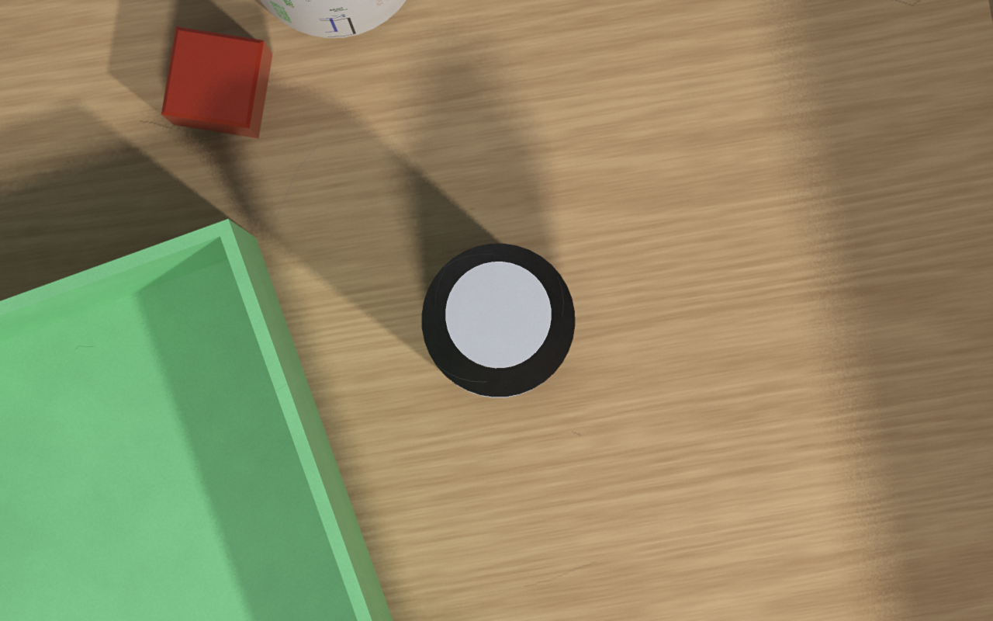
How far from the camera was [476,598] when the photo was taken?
0.727 metres

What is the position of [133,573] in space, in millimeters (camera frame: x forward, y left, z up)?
(725, 125, -90)

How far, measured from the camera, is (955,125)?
2.410 feet

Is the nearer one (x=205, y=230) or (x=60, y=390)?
(x=205, y=230)

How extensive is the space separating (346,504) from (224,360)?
0.220ft

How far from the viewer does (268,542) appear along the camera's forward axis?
2.380 feet

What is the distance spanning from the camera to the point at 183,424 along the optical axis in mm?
727

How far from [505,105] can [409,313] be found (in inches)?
3.14

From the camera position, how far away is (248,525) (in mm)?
726

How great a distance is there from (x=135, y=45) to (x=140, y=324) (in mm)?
97

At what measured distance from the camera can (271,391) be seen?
728mm

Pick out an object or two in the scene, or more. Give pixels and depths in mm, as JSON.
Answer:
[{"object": "block", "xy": [217, 82], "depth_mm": 705}]

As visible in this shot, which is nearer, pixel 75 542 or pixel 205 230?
pixel 205 230

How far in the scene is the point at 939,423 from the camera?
73.0cm

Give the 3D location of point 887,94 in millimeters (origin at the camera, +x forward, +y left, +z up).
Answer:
(735, -136, 75)

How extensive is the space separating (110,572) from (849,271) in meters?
0.275

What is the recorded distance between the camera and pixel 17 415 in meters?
0.727
